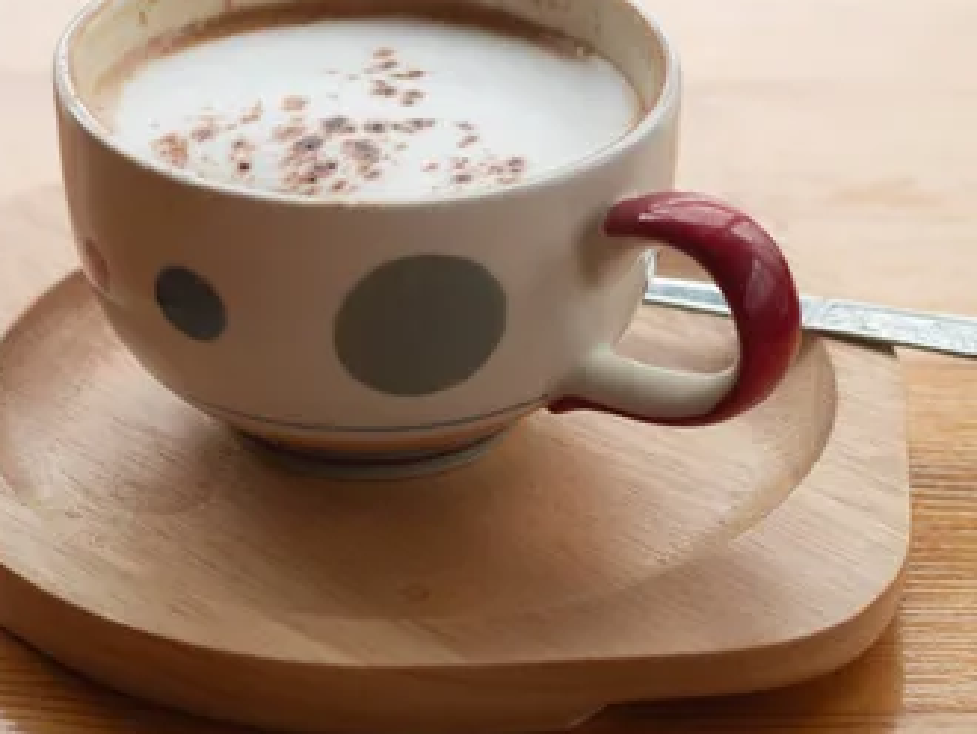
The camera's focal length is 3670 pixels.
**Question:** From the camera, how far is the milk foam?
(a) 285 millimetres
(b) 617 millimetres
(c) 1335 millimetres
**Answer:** b

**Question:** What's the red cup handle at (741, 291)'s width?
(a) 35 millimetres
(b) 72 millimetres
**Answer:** a

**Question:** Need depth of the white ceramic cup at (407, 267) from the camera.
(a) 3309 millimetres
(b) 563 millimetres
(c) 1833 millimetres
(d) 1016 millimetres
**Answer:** b

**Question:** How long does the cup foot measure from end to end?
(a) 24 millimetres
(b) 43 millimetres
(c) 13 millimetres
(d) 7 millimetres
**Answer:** b

